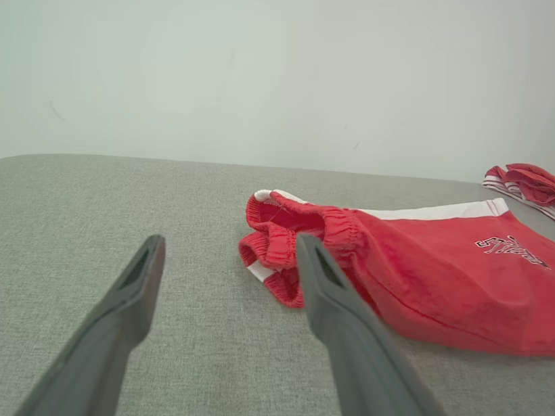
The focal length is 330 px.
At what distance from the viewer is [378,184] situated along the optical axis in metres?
0.459

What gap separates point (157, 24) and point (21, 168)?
30.2cm

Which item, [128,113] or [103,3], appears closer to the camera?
[103,3]

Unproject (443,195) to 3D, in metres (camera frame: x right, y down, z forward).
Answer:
(0.212, -0.016, 0.460)

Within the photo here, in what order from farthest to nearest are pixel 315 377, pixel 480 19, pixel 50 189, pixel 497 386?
pixel 480 19, pixel 50 189, pixel 497 386, pixel 315 377

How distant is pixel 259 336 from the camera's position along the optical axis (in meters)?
0.208

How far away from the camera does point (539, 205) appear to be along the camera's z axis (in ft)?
1.536

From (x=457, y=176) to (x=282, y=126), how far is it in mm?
384

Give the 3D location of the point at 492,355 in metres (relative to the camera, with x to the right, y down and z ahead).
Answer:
(0.142, 0.098, 0.235)

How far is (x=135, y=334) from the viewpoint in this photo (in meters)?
0.076

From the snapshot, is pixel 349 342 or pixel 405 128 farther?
pixel 405 128

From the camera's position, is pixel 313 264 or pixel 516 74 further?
pixel 516 74

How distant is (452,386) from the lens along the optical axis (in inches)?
8.27

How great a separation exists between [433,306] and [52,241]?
0.912 ft

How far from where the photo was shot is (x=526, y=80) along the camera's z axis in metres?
0.656

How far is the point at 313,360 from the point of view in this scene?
0.666ft

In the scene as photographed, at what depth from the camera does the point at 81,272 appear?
0.222m

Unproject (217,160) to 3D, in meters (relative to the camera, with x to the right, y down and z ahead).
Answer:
(-0.112, -0.089, 0.609)

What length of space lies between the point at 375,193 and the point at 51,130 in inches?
21.16

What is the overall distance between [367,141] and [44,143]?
595 mm

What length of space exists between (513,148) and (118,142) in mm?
766

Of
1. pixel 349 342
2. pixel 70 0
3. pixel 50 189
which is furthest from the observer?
pixel 70 0

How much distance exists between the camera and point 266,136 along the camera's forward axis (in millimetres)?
608
